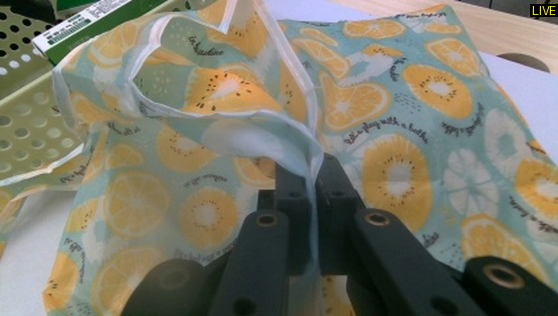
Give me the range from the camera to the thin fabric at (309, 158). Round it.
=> 11 cm
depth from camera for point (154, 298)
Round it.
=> 5 cm
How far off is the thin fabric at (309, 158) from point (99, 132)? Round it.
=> 13 cm
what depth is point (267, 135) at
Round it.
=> 11 cm
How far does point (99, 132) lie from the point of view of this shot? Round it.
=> 16 cm
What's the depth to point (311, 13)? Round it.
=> 35 cm
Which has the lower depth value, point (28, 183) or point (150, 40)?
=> Point (150, 40)
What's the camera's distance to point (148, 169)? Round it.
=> 15 cm
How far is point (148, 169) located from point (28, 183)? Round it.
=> 16 cm
